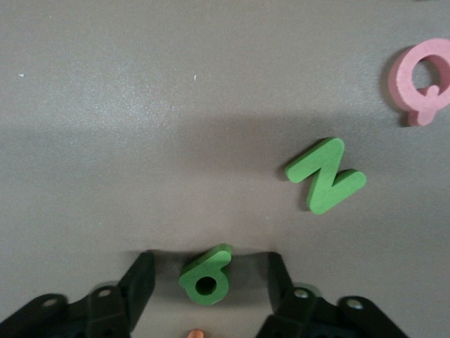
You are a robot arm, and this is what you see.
With left and right reversed by mistake, which of the pink letter seen at (422,102) or the green zigzag letter seen at (330,186) would be picked as 'the one on the left'? The pink letter
Which gripper side, left or right, should face the pink letter seen at (422,102) for a sideways push, as the camera sees it? Right
